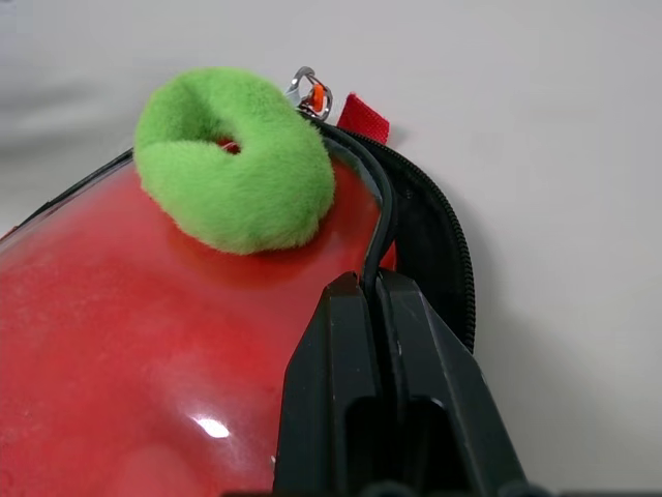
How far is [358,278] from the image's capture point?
97 millimetres

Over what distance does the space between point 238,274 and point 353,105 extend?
0.09 metres

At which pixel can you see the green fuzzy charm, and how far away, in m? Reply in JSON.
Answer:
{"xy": [233, 159], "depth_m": 0.115}

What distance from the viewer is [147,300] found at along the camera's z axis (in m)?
0.11

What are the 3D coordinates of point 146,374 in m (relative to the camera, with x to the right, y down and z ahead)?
(-0.046, 0.032, 0.103)

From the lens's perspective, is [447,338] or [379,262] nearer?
[447,338]

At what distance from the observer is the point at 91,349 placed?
0.364 feet

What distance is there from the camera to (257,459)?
8.6 cm

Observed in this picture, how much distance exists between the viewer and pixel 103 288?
121mm

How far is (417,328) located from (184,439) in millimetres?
62

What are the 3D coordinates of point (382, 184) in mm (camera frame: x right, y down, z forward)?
(16, -18, 115)

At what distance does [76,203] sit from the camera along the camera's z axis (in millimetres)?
158

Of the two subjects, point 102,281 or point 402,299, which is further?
point 102,281

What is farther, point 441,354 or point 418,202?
point 418,202

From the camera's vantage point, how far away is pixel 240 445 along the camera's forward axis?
0.09m

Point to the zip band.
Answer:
[440,243]

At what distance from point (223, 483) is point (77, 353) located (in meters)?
0.06

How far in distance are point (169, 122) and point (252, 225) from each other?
4.0 cm

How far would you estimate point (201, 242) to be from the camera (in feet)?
0.39
